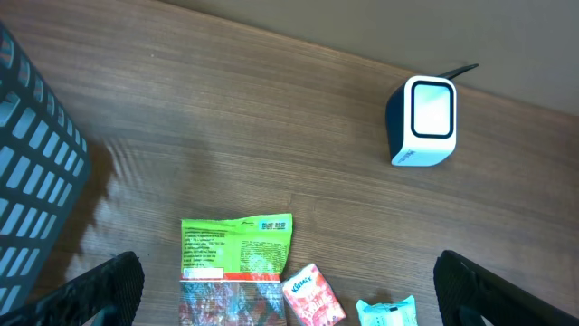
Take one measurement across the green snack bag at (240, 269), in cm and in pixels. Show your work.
Physical span: about 12.0 cm
Edges: (181, 269), (281, 269)
Apparent span = 281 - 181 = 100 px
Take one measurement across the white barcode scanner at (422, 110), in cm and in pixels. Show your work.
Physical span: about 10.4 cm
Edges: (388, 101), (456, 120)
Apparent span = sqrt((456 - 388)^2 + (120 - 101)^2) = 71 px
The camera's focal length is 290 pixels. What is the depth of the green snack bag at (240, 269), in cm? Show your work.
Depth = focal length * physical span / apparent span = 290 * 12.0 / 100 = 34.8 cm
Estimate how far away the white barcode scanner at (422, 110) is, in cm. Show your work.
Depth = focal length * physical span / apparent span = 290 * 10.4 / 71 = 42.5 cm
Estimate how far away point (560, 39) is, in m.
0.44
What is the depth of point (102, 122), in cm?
41.2
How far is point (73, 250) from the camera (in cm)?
35.2
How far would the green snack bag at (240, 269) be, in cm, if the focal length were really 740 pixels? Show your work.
Depth = focal length * physical span / apparent span = 740 * 12.0 / 100 = 88.8 cm
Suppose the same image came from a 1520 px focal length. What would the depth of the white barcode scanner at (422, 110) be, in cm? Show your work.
Depth = focal length * physical span / apparent span = 1520 * 10.4 / 71 = 222.6 cm
